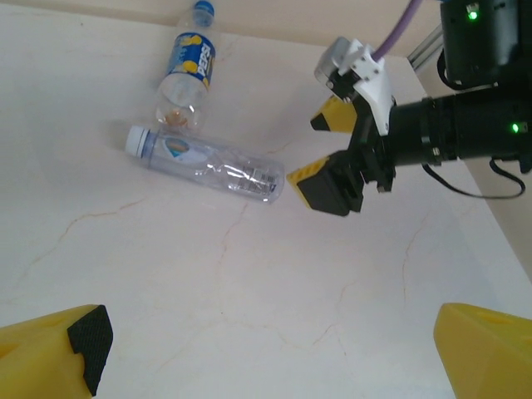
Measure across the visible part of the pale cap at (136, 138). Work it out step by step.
Physical size ≈ 3.0 cm
Endpoints: (132, 154), (140, 127)
Size in the image = √((140 - 132)² + (154 - 127)²) = 28 px
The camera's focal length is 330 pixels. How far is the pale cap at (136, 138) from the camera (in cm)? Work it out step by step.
Distance = focal length × physical size / size in the image = 330 × 3.0 / 28 = 35.4 cm
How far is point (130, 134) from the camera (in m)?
0.35
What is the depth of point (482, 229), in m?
0.60
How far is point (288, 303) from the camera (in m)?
0.38
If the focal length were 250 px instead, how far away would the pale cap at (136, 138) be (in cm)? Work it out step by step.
Distance = focal length × physical size / size in the image = 250 × 3.0 / 28 = 26.8 cm
